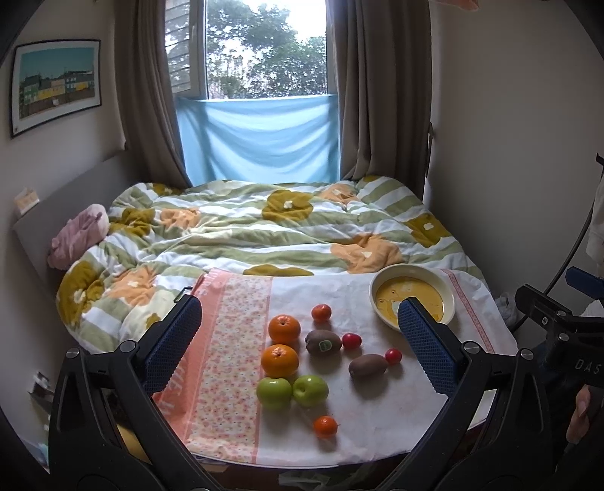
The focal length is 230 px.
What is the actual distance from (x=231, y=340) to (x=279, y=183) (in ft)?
4.16

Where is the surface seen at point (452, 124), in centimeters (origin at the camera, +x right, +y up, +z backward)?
(87.9, 61.9, -104.0)

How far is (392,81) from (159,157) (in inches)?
62.71

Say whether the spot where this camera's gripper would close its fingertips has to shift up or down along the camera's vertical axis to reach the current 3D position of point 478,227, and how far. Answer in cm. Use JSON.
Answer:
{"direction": "up", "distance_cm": 4.9}

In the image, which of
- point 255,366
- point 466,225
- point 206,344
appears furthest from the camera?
point 466,225

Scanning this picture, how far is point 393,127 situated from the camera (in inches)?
48.30

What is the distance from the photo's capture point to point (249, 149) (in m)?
1.55

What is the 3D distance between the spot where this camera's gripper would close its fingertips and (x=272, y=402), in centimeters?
25.4

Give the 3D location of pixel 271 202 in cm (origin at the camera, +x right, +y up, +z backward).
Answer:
(-15.3, 14.6, -118.0)

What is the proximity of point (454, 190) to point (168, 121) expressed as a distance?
186.2 centimetres

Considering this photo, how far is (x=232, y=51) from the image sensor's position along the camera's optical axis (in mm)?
1193

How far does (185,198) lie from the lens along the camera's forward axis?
4.317 ft

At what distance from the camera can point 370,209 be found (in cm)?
107.2

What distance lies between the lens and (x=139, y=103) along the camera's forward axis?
1.10 m

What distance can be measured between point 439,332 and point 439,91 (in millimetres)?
1582

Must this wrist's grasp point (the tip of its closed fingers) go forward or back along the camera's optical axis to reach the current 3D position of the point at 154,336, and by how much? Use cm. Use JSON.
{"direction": "back", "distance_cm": 5.9}

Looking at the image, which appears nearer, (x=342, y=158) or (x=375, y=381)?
(x=375, y=381)

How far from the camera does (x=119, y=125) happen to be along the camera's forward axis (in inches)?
45.26

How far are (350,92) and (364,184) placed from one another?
0.56 meters

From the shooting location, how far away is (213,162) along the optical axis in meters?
1.58

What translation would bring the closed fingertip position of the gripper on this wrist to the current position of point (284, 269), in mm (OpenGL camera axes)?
(-58, -104, -689)

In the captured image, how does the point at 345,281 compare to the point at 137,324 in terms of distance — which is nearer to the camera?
the point at 345,281

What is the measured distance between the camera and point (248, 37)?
1.14 metres

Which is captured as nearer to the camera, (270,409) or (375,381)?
(270,409)

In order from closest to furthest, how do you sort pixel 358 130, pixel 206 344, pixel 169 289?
pixel 206 344 → pixel 169 289 → pixel 358 130

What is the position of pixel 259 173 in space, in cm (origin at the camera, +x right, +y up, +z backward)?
(-30.3, 41.6, -162.5)

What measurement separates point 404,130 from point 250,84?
1076 millimetres
